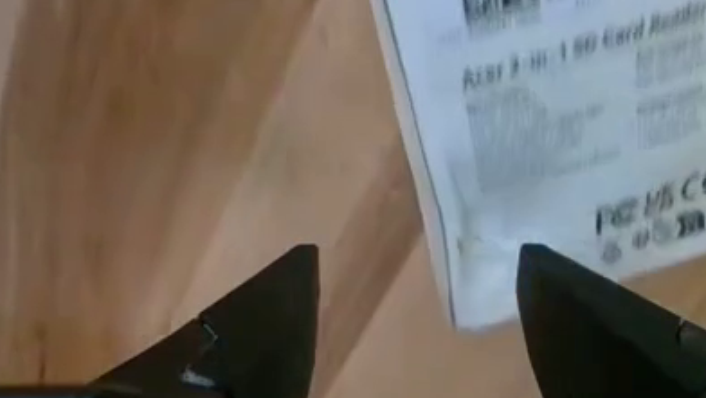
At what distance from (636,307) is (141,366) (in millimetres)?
62

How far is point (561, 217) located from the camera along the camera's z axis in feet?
0.40

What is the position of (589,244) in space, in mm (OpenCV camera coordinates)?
(52, 10, 125)

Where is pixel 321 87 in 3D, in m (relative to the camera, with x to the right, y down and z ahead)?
(-0.006, -0.022, 0.114)

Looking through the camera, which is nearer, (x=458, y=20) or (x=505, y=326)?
(x=458, y=20)

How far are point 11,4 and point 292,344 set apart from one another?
0.241ft

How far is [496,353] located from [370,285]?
0.150 ft

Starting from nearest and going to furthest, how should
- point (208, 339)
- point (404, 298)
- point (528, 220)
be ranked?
1. point (208, 339)
2. point (528, 220)
3. point (404, 298)

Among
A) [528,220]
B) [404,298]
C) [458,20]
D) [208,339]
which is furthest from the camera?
[404,298]

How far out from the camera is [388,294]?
0.14 m

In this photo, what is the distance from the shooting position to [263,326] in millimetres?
74

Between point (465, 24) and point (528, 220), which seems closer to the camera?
point (465, 24)

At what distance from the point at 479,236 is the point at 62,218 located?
3.34 inches

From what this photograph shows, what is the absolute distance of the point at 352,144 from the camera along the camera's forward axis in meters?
0.12

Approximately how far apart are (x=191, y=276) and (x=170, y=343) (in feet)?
0.20

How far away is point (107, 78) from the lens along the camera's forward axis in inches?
4.20

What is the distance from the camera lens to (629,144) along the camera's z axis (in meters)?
0.11

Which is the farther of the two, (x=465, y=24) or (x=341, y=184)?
(x=341, y=184)

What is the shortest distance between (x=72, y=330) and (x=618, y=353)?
115 millimetres

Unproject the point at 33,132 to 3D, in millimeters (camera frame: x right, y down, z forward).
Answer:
(-59, -12, 110)

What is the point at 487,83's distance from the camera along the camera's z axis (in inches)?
4.02

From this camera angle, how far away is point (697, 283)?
0.16m

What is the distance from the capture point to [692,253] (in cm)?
13.2
